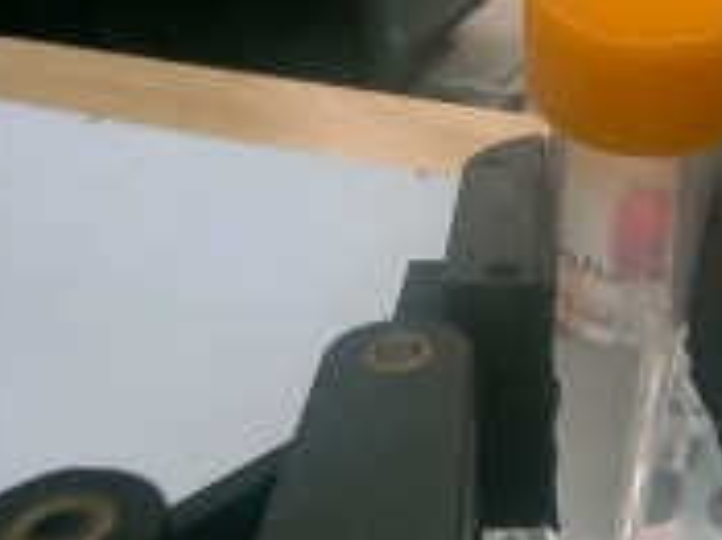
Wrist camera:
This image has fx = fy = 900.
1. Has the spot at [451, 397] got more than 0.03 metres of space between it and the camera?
Yes.
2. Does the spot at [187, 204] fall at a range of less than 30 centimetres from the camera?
No.
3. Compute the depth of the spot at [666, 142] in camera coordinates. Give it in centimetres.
6.6 centimetres.
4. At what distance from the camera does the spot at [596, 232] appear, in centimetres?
7.6 centimetres.
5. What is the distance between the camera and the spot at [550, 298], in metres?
0.075 metres.
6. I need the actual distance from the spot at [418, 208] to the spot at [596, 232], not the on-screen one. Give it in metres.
0.347 metres.
